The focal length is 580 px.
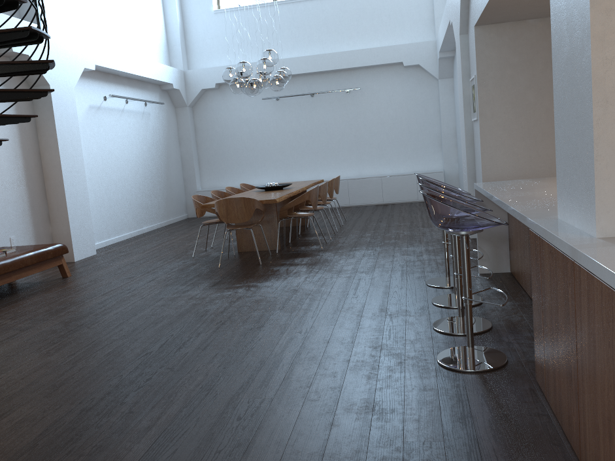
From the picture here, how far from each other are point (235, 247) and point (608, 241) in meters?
6.61

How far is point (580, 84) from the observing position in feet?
7.66

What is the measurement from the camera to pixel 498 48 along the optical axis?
21.0 ft

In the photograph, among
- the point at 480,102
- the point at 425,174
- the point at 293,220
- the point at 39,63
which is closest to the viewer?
the point at 39,63

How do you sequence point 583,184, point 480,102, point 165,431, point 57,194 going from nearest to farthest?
point 583,184 → point 165,431 → point 480,102 → point 57,194

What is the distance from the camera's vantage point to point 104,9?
33.9 feet

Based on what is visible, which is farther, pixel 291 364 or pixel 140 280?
pixel 140 280

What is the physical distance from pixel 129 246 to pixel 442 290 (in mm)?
6145

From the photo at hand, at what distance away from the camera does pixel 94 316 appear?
5.21m

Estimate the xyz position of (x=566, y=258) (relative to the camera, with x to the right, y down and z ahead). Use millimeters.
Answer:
(1003, 108, 2251)

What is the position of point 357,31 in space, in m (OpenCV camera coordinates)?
(1.08, -4.36, 12.59)

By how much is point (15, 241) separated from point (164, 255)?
6.35 ft

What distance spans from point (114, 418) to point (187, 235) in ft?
24.4

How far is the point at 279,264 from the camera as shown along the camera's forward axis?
684 centimetres

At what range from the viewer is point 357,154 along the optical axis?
12988 millimetres

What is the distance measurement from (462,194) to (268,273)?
2.72 meters

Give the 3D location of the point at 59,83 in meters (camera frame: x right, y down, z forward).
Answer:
(-3.59, -2.13, 8.36)

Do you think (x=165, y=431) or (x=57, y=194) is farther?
(x=57, y=194)

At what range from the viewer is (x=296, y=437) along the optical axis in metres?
2.67

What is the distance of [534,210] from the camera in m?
3.19

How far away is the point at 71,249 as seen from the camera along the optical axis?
8.45 meters

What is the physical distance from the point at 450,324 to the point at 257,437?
183 centimetres

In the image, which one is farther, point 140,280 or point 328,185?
point 328,185
